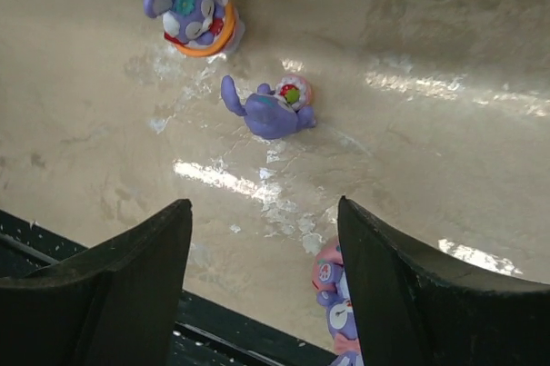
- If objects in the photo were listed from top to bottom, which of the small purple long-eared plastic bunny at pixel (x=187, y=5) or the purple-blue bunny at pixel (x=268, y=114) would come later?
- the purple-blue bunny
- In a 180-degree rotated copy of this photo, is the gripper to the left of the small purple long-eared plastic bunny at pixel (x=187, y=5)?
- yes
